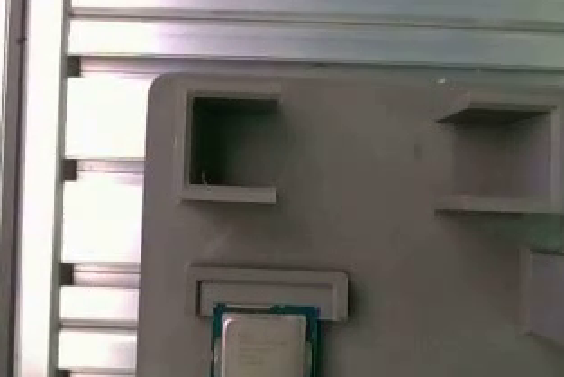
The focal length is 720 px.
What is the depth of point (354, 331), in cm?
26.5
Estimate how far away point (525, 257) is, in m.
0.265
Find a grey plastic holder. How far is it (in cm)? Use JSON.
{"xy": [238, 287], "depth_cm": 25.6}
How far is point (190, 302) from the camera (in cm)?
25.2
